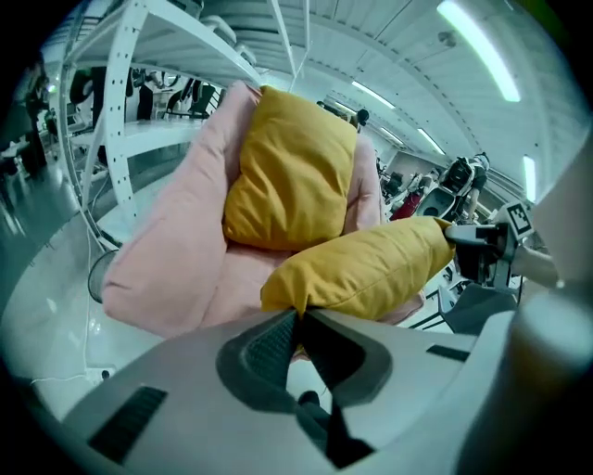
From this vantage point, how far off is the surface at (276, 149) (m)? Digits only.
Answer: 0.318
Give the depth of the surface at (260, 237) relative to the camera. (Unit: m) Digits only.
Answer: 0.347
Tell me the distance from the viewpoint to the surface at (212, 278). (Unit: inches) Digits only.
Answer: 9.5
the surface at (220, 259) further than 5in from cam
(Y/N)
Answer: Y
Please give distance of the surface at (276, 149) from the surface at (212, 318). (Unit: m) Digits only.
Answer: 0.404
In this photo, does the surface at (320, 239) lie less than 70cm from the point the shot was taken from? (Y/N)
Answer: Y
